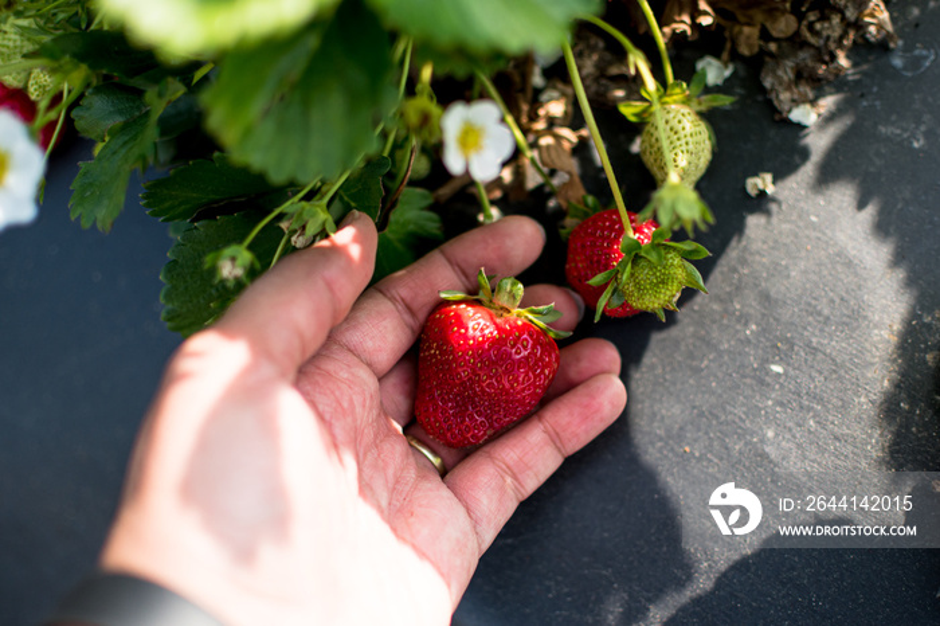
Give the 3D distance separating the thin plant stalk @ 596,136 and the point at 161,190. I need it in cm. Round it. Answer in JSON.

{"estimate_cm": 12}

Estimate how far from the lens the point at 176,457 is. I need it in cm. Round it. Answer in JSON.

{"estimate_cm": 20}

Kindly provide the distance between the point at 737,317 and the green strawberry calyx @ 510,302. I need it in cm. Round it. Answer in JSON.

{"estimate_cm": 9}

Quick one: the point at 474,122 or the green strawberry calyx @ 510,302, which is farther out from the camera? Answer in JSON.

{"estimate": "green strawberry calyx @ 510,302"}

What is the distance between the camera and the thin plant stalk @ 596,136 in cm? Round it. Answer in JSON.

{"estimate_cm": 23}

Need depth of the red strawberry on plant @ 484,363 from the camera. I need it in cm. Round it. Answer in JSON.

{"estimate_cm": 25}

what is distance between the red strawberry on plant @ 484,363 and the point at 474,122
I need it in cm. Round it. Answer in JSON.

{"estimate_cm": 7}

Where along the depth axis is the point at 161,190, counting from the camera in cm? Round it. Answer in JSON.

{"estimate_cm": 24}

